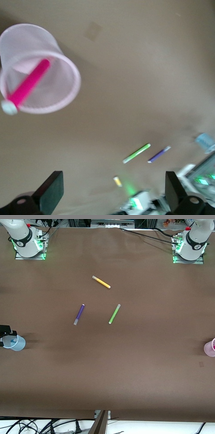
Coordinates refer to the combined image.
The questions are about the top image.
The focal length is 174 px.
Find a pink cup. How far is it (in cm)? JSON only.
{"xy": [64, 58], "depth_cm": 20.7}
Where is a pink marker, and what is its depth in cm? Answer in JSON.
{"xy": [28, 85], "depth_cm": 21.9}
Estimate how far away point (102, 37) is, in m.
0.320
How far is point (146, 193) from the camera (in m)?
1.268
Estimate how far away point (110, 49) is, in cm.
34.5
